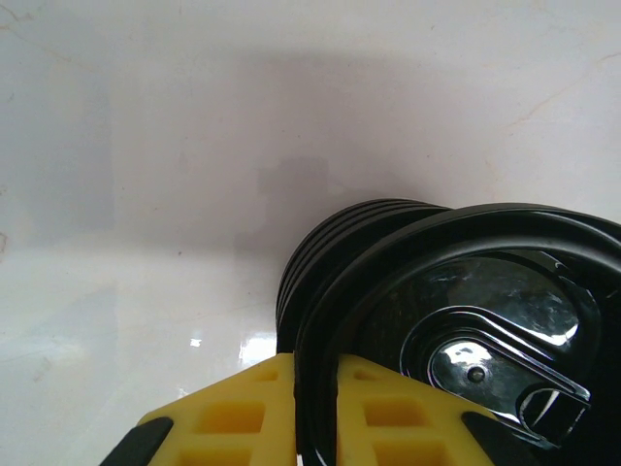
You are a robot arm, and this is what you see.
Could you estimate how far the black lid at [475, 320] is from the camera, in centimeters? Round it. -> Depth: 10cm.
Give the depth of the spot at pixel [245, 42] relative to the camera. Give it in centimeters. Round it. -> Its depth is about 15cm.
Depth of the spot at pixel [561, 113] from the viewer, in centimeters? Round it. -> Close to 16cm.
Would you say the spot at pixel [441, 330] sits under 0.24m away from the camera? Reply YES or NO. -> YES
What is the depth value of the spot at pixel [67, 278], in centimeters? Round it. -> Maybe 16cm.
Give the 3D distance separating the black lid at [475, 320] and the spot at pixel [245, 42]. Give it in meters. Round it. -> My estimate is 0.13m.
